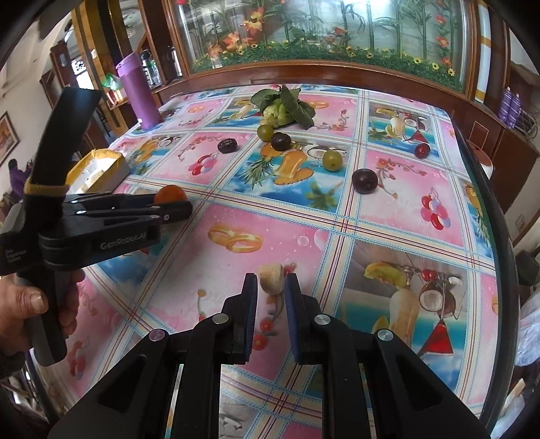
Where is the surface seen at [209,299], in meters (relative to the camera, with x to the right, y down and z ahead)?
(-0.046, 0.057, 0.151)

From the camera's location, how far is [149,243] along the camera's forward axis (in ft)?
0.373

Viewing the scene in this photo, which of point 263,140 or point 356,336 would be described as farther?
point 263,140

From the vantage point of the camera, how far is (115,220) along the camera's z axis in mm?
103

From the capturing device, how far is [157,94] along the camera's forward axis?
112.1 centimetres

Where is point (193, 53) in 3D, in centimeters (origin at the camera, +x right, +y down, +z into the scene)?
(-52.4, -120.0, 100.9)

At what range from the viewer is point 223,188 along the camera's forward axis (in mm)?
225

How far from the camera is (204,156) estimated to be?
279 millimetres

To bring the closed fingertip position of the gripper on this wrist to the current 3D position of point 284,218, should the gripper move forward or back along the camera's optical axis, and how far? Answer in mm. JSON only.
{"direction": "forward", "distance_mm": 59}

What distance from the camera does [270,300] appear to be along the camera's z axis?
145 millimetres

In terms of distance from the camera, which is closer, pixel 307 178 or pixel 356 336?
pixel 356 336

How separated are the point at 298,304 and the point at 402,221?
0.145 meters

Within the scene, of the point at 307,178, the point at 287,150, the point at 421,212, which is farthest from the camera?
the point at 287,150

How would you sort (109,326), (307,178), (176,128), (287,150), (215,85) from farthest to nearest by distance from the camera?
(215,85) > (176,128) > (287,150) > (307,178) > (109,326)

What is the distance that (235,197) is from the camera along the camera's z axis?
21.5 centimetres

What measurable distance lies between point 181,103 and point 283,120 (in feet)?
1.265

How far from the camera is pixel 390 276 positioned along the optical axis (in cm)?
13.9

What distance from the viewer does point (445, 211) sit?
6.44 inches

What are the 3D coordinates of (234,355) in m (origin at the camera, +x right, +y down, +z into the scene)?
(-0.012, 0.045, 0.061)

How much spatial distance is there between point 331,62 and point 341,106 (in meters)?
0.828

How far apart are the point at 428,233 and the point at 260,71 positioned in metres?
1.237

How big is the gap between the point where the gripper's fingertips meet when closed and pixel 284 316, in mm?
30

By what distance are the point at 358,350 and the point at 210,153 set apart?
11.46 inches

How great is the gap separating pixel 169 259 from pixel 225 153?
0.164 metres

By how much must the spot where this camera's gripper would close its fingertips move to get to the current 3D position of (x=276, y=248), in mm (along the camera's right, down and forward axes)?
(6, -17, 41)

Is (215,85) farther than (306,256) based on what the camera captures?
Yes

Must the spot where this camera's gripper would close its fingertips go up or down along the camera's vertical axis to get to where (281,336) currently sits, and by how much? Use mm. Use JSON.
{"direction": "down", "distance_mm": 39}
